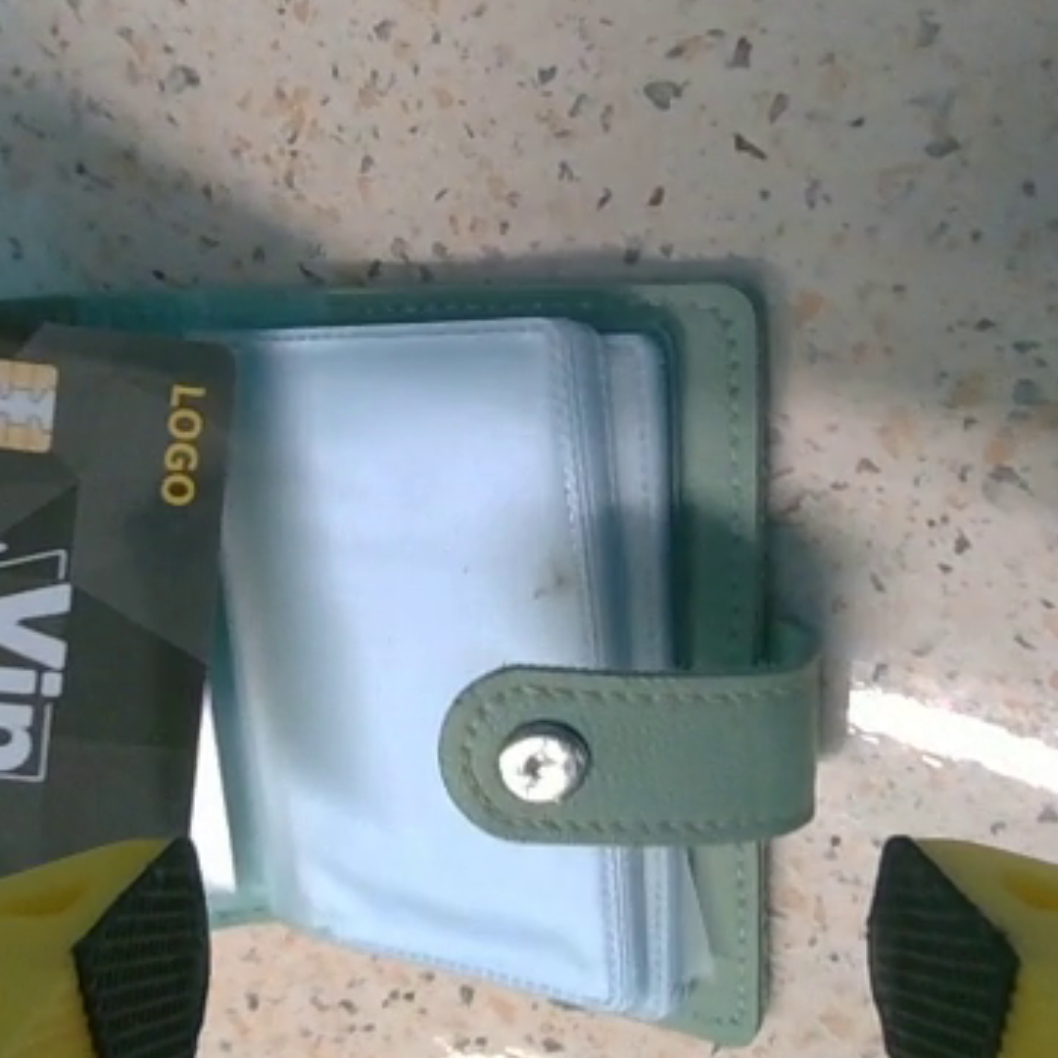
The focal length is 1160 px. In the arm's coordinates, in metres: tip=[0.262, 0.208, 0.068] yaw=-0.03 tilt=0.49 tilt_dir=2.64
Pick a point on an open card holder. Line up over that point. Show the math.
Open card holder: at (709, 489)
Spot straight below the gripper: (681, 715)
Gap right in the picture ≈ -0.004 m
Gap up in the picture ≈ 0.021 m
Picture right, in the arm's axes = (cos(yaw), sin(yaw)) = (cos(-0.03), sin(-0.03)) = (1.000, -0.030)
Picture up, in the arm's axes = (-sin(yaw), cos(yaw)) = (0.030, 1.000)
Move = gap right × picture right + gap up × picture up = -0.004 × (1.000, -0.030) + 0.021 × (0.030, 1.000) = (-0.003, 0.021) m
Goal = tip + move = (0.262, 0.208) + (-0.003, 0.021) = (0.259, 0.229) m
Length of the move = √((-0.003)² + 0.021²) = 0.021 m
Lined up before moving (within 0.02 m)? 0.021 ≥ 0.02, so no
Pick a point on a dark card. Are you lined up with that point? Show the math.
Dark card: at (16, 589)
Spot straight below the gripper: (681, 715)
Gap right in the picture ≈ -0.081 m
Gap up in the picture ≈ 0.008 m
Picture right, in the arm's axes = (cos(yaw), sin(yaw)) = (cos(-0.03), sin(-0.03)) = (1.000, -0.030)
Picture up, in the arm's axes = (-sin(yaw), cos(yaw)) = (0.030, 1.000)
Move = gap right × picture right + gap up × picture up = -0.081 × (1.000, -0.030) + 0.008 × (0.030, 1.000) = (-0.081, 0.010) m
Goal = tip + move = (0.262, 0.208) + (-0.081, 0.010) = (0.181, 0.218) m
Length of the move = √((-0.081)² + 0.010²) = 0.082 m
Lined up (within 0.02 m)? 0.082 ≥ 0.02, so no
